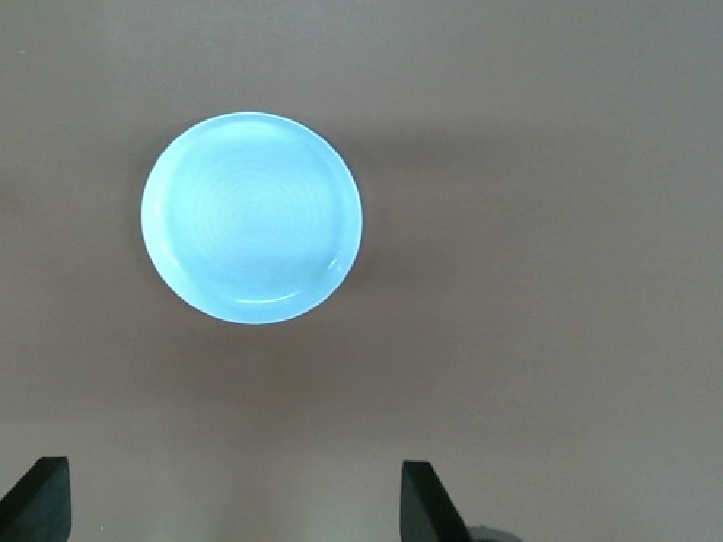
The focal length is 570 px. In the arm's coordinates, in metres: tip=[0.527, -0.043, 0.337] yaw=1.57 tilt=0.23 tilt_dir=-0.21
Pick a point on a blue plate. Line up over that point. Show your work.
Blue plate: at (251, 201)
Where the gripper would land: (281, 206)
Offset right in the image: about -0.025 m
Offset up in the image: about 0.005 m
Image right, in the arm's axes = (cos(yaw), sin(yaw)) = (cos(1.57), sin(1.57)) = (0.001, 1.000)
Image up, in the arm's axes = (-sin(yaw), cos(yaw)) = (-1.000, 0.001)
Move = offset right * image right + offset up * image up = -0.025 * (0.001, 1.000) + 0.005 * (-1.000, 0.001) = (-0.005, -0.025) m
Goal = tip + move = (0.527, -0.043) + (-0.005, -0.025) = (0.522, -0.068) m
Length of the move = sqrt((-0.005)^2 + (-0.025)^2) = 0.025 m
Lined up already (within 0.02 m)? 0.025 >= 0.02, so no
